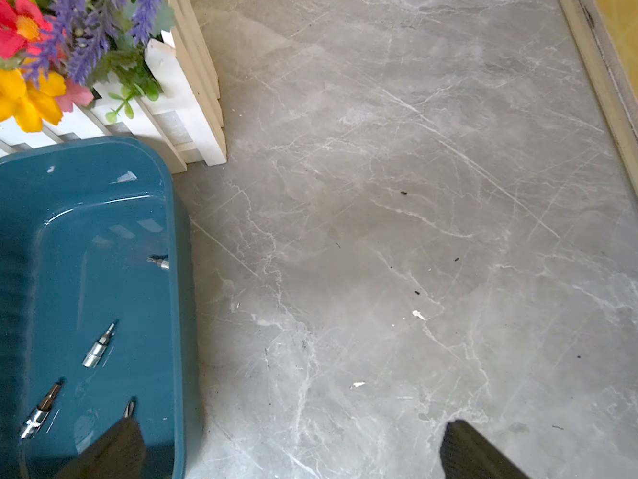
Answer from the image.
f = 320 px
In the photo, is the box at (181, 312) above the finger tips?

Yes.

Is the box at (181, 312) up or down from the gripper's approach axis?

Down.

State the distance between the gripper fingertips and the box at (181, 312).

129mm.

